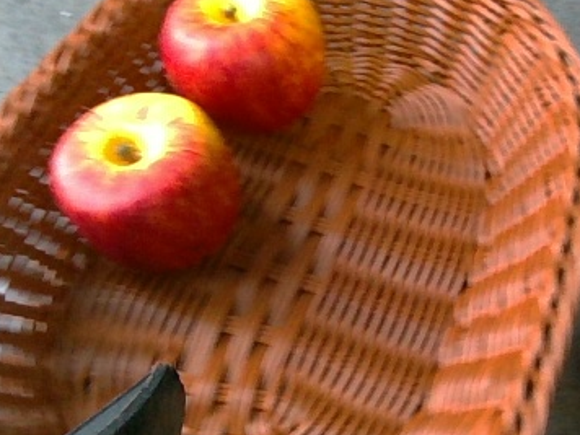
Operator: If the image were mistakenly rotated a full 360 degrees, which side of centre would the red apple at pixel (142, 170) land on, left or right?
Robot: left
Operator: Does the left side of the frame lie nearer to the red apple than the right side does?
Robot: yes
